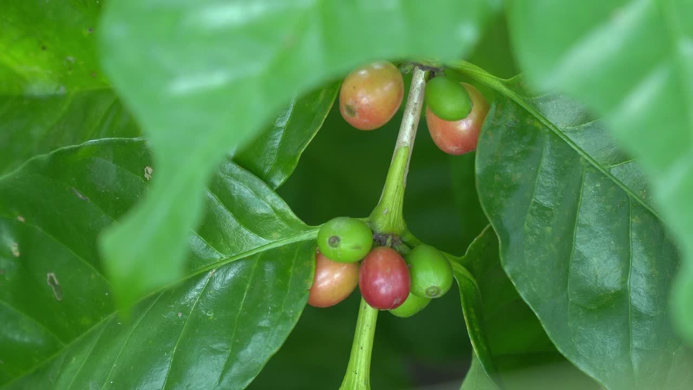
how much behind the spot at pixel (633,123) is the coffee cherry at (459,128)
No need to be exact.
Approximately 8 cm.
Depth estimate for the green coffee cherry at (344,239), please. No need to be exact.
Roughly 20 cm from the viewpoint.
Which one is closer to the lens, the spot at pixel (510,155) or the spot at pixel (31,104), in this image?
The spot at pixel (510,155) is nearer.
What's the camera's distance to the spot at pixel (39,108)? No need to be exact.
Roughly 25 cm from the viewpoint.
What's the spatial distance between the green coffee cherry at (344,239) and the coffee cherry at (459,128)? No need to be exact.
About 4 cm apart.
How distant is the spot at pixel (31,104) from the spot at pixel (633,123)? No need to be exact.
roughly 17 cm
